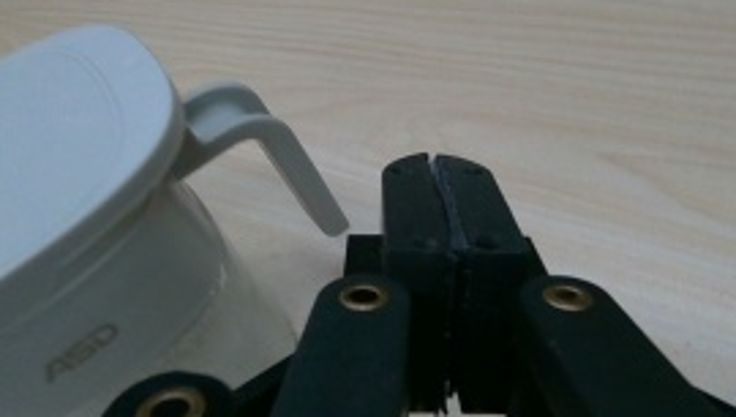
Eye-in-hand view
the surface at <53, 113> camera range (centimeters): 13.4
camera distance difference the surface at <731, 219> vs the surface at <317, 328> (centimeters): 14.0
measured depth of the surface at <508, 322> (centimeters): 8.0
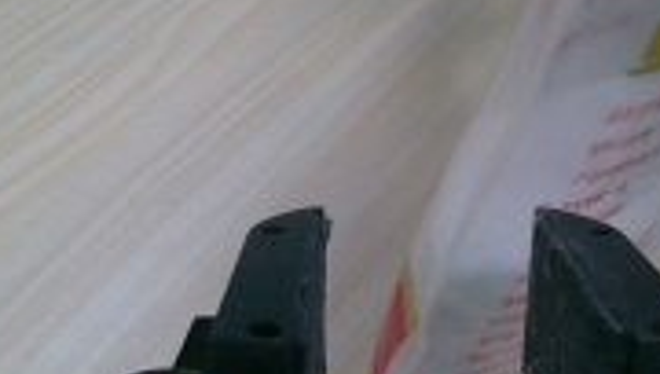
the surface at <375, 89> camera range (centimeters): 30.8
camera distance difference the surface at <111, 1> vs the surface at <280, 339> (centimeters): 24.3
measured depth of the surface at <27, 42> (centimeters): 30.5
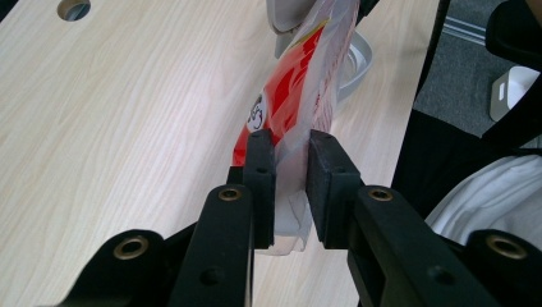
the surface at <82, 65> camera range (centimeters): 39.0
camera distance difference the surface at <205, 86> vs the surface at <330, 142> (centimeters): 27.8
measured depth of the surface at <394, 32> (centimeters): 40.9
